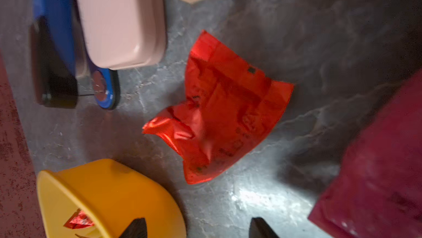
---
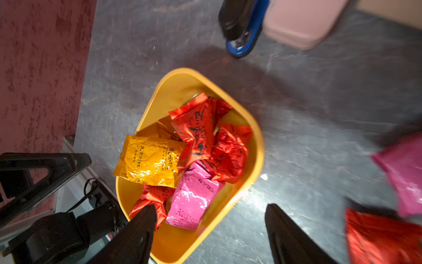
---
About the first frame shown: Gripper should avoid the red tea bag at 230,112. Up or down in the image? down
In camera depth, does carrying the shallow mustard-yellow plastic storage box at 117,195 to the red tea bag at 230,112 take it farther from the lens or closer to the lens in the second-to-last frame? closer
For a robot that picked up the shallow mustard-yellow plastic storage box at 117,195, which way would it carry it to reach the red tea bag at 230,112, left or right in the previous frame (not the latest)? right
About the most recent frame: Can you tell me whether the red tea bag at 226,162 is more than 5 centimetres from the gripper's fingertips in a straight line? Yes.
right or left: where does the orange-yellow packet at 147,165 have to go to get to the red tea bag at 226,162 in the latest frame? right
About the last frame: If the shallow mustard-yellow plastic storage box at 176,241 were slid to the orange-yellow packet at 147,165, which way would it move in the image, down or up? up
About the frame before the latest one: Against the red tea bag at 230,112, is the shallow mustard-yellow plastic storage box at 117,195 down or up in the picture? down
